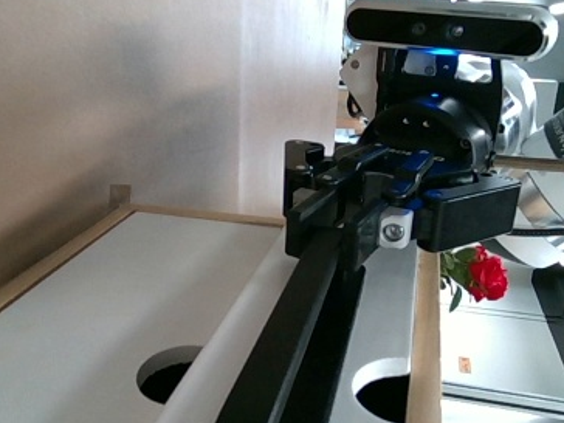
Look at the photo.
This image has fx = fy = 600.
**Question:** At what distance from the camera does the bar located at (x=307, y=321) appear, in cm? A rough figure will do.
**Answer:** 20 cm

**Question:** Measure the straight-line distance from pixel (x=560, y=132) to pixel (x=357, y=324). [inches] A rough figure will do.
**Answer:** 10 in

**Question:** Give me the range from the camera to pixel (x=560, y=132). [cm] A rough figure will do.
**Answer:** 43 cm

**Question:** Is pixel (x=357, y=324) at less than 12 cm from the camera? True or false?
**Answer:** false

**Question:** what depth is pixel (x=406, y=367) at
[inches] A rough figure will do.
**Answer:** 9 in

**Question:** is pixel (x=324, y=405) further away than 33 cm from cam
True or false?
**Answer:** false

